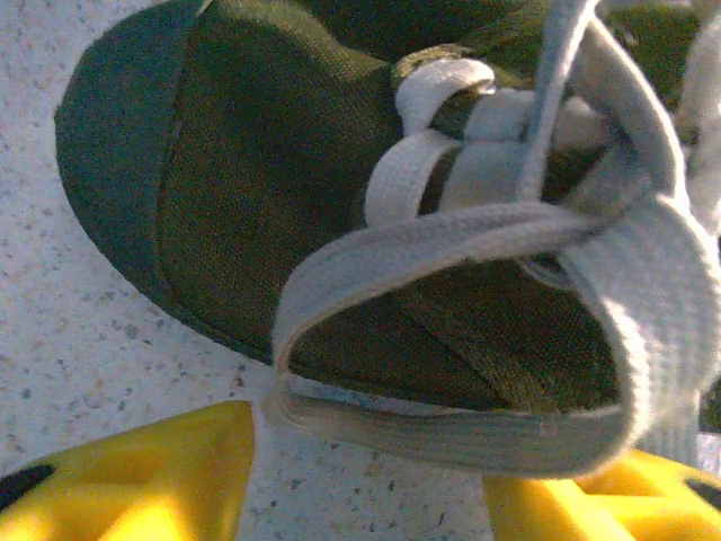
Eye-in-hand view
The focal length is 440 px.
Find the depth of pixel (372, 463).
12.0 cm
Pixel (202, 316) — depth?
9.7 cm
I want the one farther from the camera, pixel (116, 300) or pixel (64, 120).
pixel (116, 300)
What's the depth to pixel (159, 259)?
10.0 cm
Compare the depth of pixel (259, 498) and pixel (36, 221). Which is farther?
pixel (36, 221)
In the actual world, pixel (64, 120) is how far from pixel (202, 316)?
6.6 cm
Can you measure pixel (259, 498) to pixel (116, 300)?
7.6 cm
